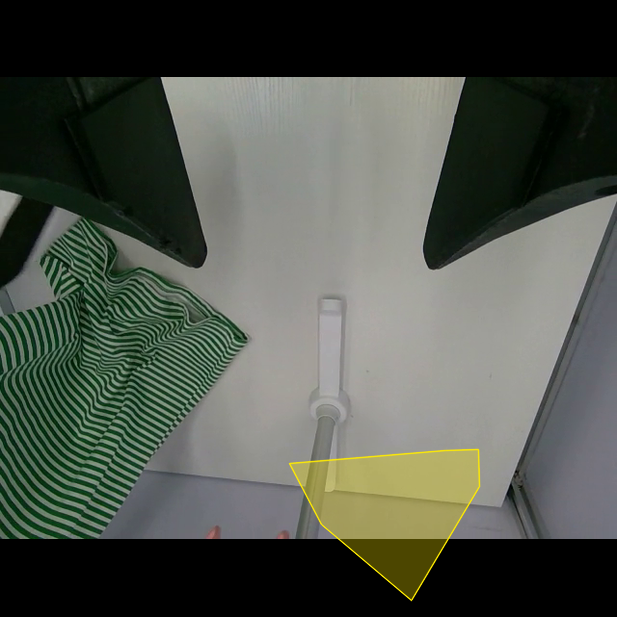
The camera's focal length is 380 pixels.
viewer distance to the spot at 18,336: 423mm.
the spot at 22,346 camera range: 427mm.
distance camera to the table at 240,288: 501mm.
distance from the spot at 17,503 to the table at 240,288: 364mm.
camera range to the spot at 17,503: 438mm.
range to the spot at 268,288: 496mm.
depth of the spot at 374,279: 471mm.
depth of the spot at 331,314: 480mm.
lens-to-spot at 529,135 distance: 79mm.
